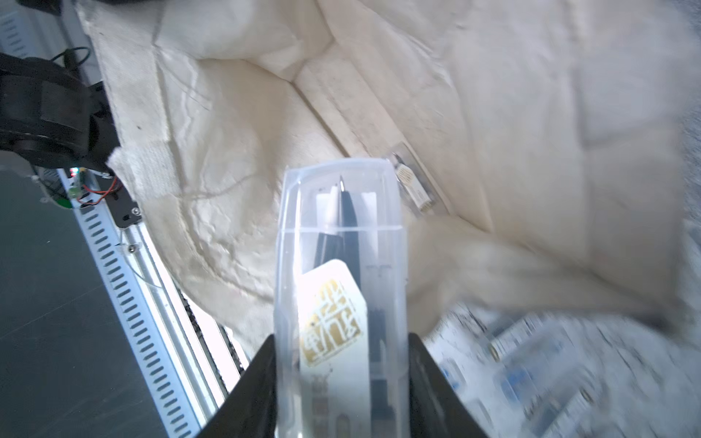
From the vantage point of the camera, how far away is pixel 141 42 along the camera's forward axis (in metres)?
0.15

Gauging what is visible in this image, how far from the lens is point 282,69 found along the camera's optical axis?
0.29 m

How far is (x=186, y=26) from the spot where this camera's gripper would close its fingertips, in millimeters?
205

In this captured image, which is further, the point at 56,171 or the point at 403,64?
the point at 56,171

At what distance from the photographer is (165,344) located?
1.097ft

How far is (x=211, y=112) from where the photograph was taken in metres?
0.20

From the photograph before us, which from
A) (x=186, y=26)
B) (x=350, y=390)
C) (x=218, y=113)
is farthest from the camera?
(x=218, y=113)

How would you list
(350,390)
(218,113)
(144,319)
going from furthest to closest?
(144,319), (218,113), (350,390)

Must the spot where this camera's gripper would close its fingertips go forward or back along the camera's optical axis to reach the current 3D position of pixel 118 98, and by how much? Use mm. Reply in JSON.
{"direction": "forward", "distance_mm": 59}

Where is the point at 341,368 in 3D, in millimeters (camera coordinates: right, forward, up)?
(0, 80, -47)

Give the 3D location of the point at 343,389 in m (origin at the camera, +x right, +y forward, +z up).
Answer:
(0.000, 0.079, -0.053)

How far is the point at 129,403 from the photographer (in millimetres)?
320

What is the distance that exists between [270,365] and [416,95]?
26.1 centimetres

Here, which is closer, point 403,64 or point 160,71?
point 160,71

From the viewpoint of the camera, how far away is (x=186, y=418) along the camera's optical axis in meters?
0.32

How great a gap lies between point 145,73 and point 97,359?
37.2 centimetres

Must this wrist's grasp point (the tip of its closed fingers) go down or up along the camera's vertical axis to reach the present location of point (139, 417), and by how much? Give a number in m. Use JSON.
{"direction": "down", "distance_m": 0.197}

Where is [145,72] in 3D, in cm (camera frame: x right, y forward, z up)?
(-12.9, 16.0, 8.6)

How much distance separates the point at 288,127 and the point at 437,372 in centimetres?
31.1

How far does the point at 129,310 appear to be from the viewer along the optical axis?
0.34 m

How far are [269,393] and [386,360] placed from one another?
4.0 centimetres

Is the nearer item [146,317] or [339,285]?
[339,285]

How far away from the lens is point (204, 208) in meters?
0.21

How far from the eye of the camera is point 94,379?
0.32m

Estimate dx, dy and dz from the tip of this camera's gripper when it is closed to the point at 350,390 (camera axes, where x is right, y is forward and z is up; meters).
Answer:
(0.002, -0.016, -0.002)

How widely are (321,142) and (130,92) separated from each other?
8.32 inches

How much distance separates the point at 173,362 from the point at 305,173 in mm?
375
